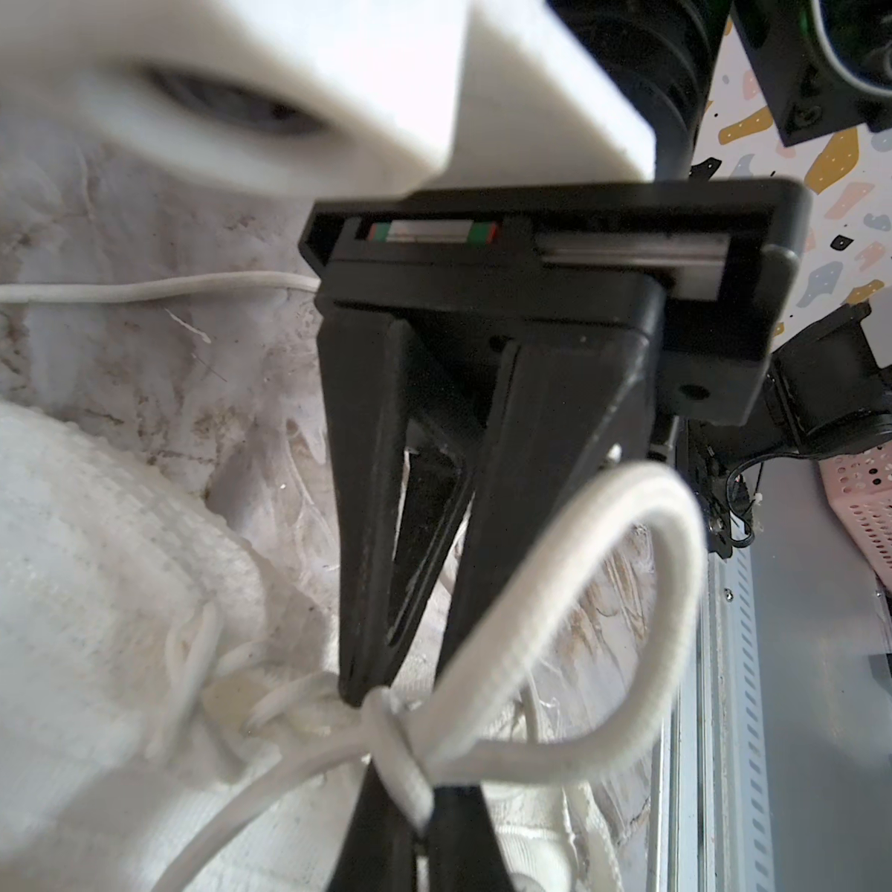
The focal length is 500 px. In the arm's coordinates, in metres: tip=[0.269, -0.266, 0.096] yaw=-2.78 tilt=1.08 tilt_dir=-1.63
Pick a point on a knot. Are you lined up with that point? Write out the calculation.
Knot: at (394, 745)
Spot straight below the gripper: (420, 747)
Gap right in the picture ≈ -0.017 m
Gap up in the picture ≈ 0.000 m
Picture right, in the arm's axes = (cos(yaw), sin(yaw)) = (cos(-2.78), sin(-2.78)) = (-0.935, -0.354)
Picture up, in the arm's axes = (-sin(yaw), cos(yaw)) = (0.354, -0.935)
Move = gap right · picture right + gap up · picture up = -0.017 · (-0.935, -0.354) + 0.000 · (0.354, -0.935) = (0.016, 0.006) m
Goal = tip + move = (0.269, -0.266) + (0.016, 0.006) = (0.285, -0.260) m
Length of the move = √(0.016² + 0.006²) = 0.017 m
Lined up (within 0.02 m)? 0.017 < 0.02, so yes
